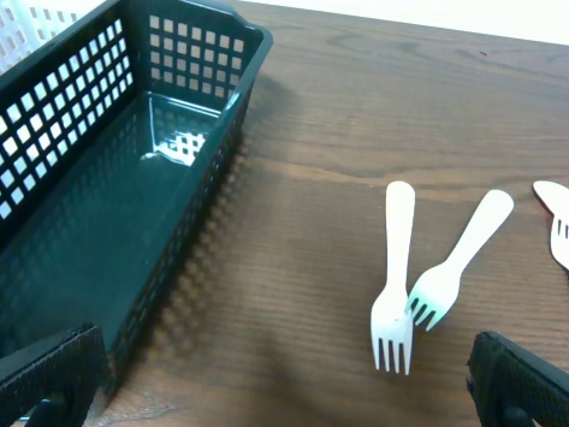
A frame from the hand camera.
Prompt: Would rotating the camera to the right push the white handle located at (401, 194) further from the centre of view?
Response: no

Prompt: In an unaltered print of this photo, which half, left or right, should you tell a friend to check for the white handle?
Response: right

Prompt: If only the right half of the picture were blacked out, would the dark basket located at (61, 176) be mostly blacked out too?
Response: no

